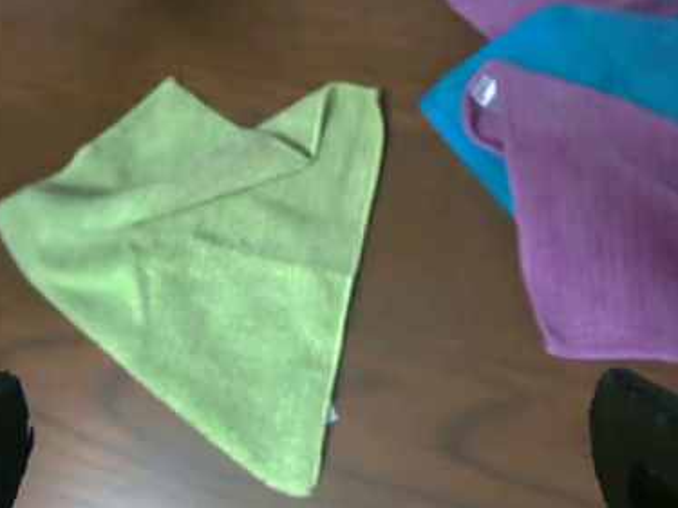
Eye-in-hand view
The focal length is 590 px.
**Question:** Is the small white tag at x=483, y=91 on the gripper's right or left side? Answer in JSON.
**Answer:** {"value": "right"}

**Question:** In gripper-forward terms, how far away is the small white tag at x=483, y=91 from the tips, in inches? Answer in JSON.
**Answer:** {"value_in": 13.8}

